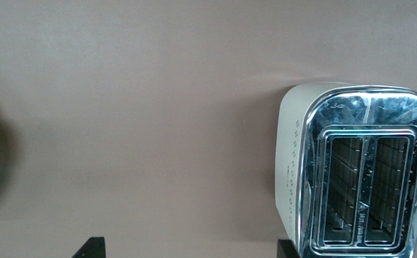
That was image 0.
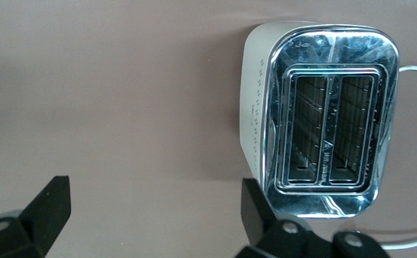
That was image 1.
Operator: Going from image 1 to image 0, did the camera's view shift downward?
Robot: no
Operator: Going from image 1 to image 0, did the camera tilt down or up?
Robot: up
